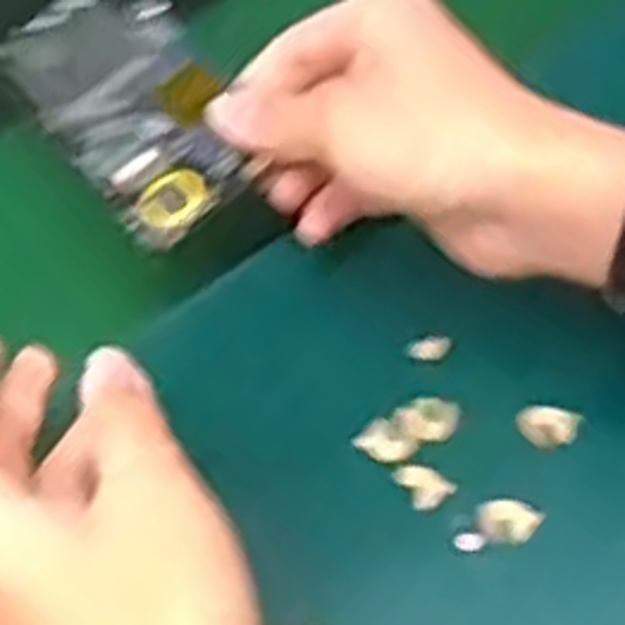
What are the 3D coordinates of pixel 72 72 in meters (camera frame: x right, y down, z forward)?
(-0.093, -0.093, 0.552)

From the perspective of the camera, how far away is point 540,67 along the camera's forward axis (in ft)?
2.536

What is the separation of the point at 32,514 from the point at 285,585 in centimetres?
11.7

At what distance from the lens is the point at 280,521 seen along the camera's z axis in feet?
1.574

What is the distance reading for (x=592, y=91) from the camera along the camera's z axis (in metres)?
0.774

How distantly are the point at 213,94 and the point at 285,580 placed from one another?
188 mm

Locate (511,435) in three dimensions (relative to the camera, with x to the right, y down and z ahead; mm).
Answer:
(73, 45, 491)

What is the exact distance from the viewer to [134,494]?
383 mm

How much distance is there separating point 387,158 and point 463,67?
1.62 inches

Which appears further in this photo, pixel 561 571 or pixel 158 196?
pixel 158 196

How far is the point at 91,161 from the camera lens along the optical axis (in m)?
0.532

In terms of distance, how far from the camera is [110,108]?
54.6cm

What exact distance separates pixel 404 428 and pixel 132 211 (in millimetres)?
128

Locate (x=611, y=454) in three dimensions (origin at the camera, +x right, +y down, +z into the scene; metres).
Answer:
(0.108, 0.051, 0.483)

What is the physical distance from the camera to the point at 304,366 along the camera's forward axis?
515mm

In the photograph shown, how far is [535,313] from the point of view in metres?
0.513

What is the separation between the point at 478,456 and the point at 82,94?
0.211m

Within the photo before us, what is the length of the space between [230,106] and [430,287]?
101 millimetres

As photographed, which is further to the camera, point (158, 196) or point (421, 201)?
point (158, 196)

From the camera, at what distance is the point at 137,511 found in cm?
38.0

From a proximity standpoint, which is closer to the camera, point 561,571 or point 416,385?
point 561,571
